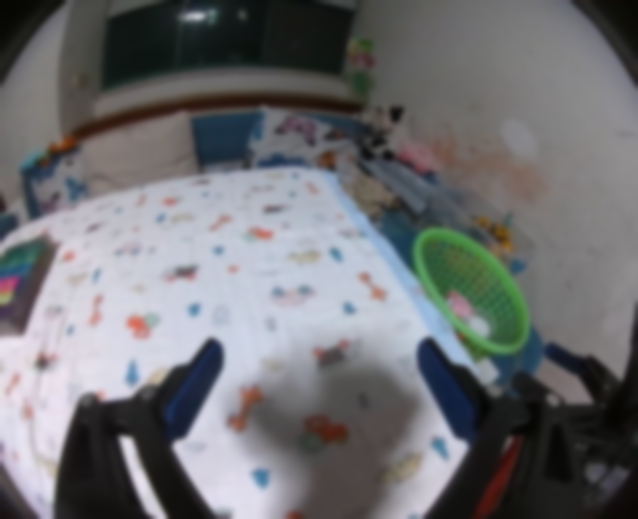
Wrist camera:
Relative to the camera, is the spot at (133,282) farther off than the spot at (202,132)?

No

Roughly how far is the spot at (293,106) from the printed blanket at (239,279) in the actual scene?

1.447 metres

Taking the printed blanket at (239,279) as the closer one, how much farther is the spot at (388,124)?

0.825 metres

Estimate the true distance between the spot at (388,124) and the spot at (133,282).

1.338 metres

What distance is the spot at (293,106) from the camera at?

1.292 metres

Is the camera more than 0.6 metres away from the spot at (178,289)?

No

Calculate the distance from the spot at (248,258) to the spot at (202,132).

1.034 metres

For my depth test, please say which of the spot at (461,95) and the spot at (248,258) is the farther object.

The spot at (461,95)

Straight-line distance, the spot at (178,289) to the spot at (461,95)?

1.330 metres

